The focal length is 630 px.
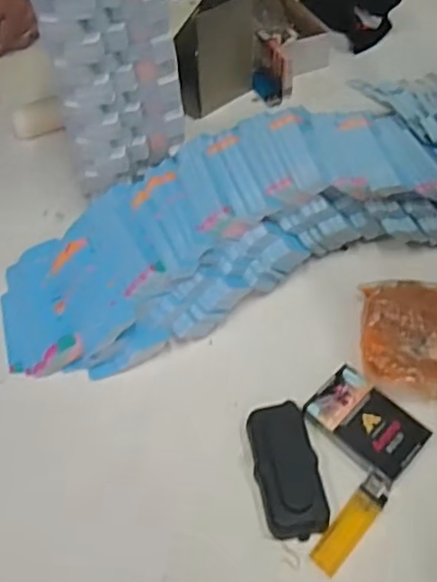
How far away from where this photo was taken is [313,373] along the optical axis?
0.61 m

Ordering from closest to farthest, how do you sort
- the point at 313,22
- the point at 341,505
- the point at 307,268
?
the point at 341,505 < the point at 307,268 < the point at 313,22

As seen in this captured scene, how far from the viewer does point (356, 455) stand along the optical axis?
1.806 ft

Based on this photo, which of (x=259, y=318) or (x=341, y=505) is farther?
(x=259, y=318)

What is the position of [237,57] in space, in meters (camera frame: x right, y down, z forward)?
(0.026, -0.317, 0.820)

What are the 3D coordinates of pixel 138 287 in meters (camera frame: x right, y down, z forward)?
(-0.074, -0.005, 0.600)

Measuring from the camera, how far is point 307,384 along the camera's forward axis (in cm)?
59.8

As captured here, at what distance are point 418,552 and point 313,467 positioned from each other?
10.1 centimetres

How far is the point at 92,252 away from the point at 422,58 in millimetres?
822

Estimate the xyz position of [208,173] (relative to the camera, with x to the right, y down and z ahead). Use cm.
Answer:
(-1.1, -12.6, 66.4)

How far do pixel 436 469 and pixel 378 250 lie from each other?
24.9 cm

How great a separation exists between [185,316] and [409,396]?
8.66 inches

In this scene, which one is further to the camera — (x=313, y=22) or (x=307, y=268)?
(x=313, y=22)

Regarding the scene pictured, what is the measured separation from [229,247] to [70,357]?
18.2cm

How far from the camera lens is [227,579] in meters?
0.51

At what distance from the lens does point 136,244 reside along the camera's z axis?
2.033 ft

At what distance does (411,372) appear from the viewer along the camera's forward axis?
1.941ft

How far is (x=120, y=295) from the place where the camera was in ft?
1.97

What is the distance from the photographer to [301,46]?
2.803 feet

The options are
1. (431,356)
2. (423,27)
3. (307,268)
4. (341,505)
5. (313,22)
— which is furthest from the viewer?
(423,27)

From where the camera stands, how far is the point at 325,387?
58.4cm

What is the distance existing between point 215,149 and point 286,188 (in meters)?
0.09

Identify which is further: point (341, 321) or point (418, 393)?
point (341, 321)
